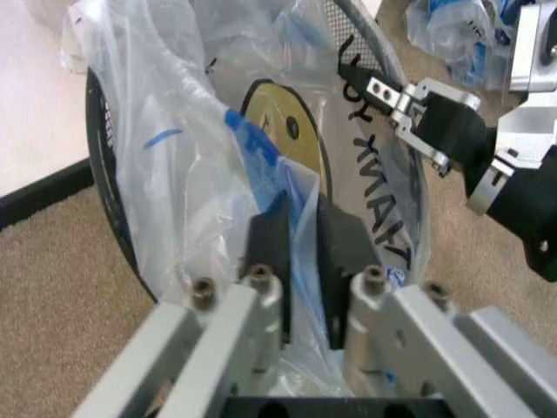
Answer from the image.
Seen from the camera, the point at (195, 157) lies at a depth of 0.127 meters.
The point at (526, 288) sits 0.577 meters from the camera.
Along the camera's viewing axis, the point at (199, 127) is 0.127 meters out.
